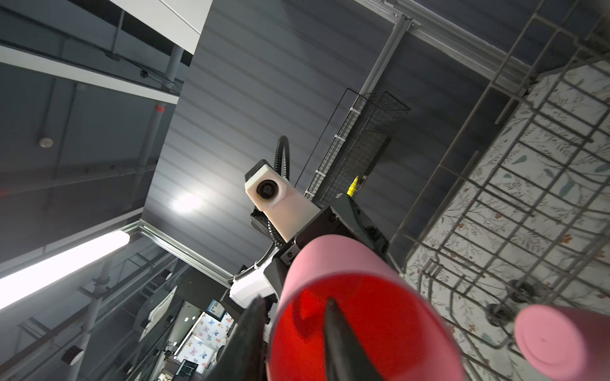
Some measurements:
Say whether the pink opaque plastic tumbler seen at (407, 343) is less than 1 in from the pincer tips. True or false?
false
